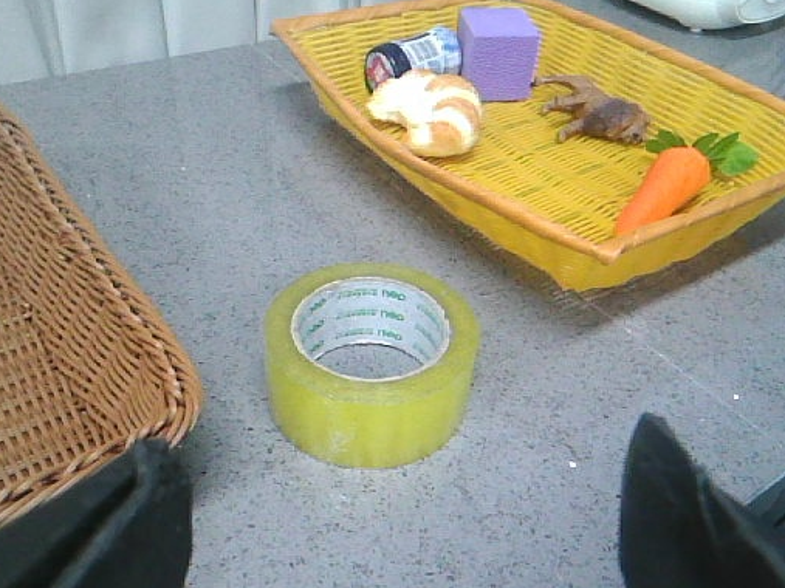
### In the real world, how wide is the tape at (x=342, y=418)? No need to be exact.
Approximately 4 in

